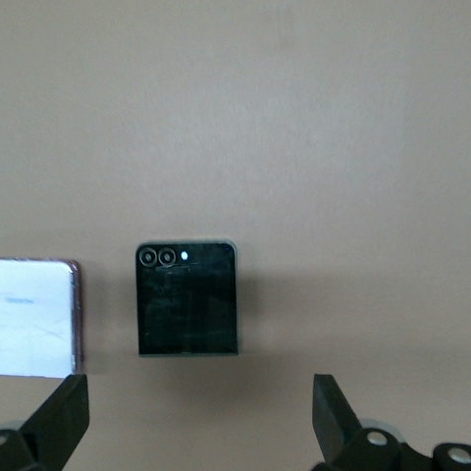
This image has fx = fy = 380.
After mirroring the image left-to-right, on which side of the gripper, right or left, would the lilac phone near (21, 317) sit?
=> right
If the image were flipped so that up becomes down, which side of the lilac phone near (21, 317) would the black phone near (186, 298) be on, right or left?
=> right
